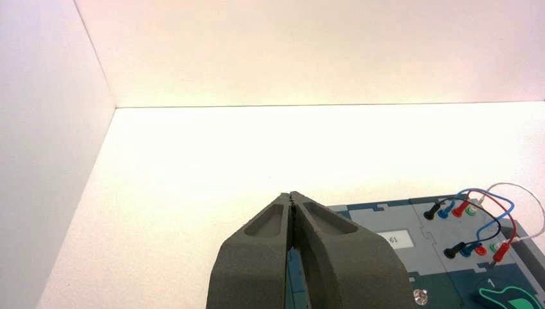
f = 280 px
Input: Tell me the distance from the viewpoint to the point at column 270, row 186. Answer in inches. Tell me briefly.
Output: Approximately 20.8 inches.
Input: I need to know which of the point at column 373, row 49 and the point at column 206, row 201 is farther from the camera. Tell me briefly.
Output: The point at column 373, row 49 is further.
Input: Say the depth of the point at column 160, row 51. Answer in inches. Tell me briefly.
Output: The point at column 160, row 51 sits about 22.0 inches away.
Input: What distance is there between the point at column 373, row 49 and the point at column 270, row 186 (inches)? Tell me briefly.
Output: It's about 14.5 inches.
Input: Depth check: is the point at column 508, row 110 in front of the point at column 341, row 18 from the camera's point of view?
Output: no
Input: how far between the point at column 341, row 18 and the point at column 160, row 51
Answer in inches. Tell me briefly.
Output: 14.4 inches or so.
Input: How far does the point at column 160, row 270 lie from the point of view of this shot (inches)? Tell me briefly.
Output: It's roughly 16.4 inches from the lens.
